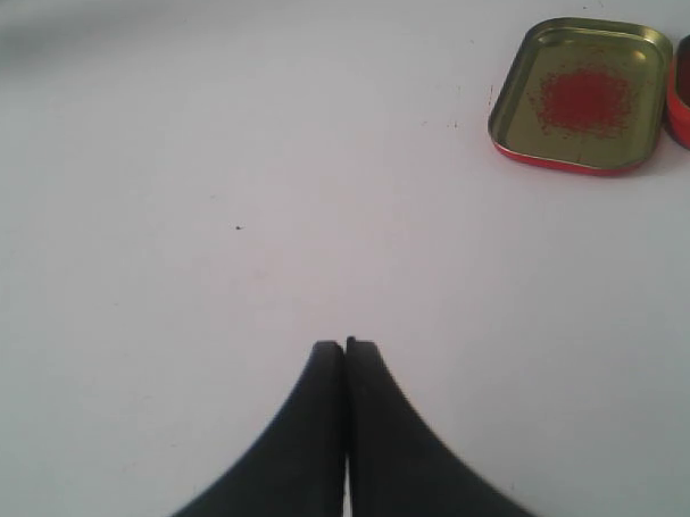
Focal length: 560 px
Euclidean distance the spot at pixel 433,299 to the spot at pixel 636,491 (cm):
11.0
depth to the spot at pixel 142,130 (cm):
38.9
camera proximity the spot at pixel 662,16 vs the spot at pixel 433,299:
spot at pixel 433,299
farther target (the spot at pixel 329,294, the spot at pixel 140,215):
spot at pixel 140,215
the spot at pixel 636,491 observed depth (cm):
21.2
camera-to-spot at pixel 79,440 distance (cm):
25.9
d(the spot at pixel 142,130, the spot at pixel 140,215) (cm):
8.3
